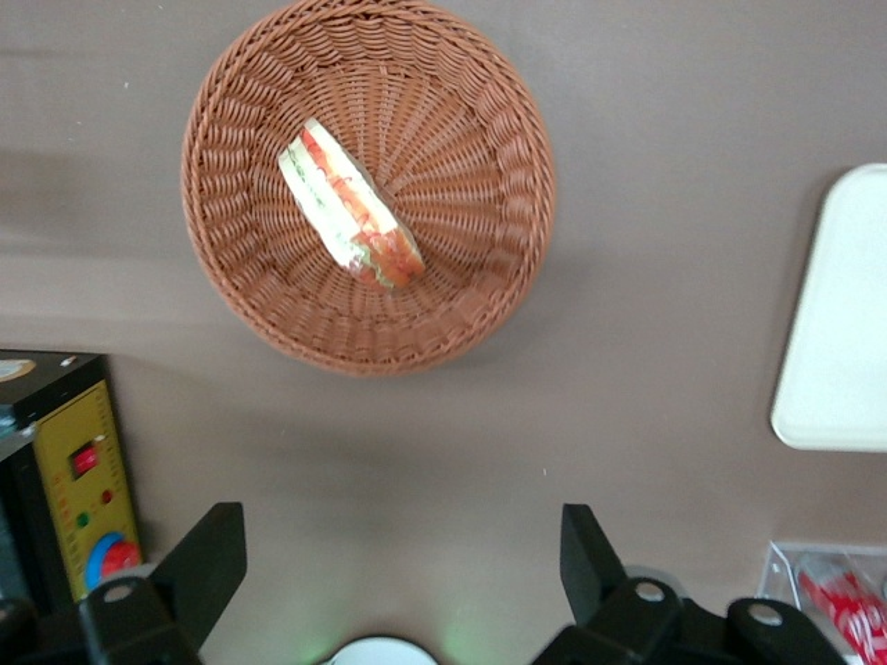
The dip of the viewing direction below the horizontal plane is 71 degrees.
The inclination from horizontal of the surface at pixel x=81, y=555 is 89 degrees.
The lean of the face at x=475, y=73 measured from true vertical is 34 degrees.
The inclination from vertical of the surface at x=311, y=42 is 31 degrees.
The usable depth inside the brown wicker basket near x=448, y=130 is 46 millimetres.
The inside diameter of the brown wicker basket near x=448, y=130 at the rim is 274 millimetres.
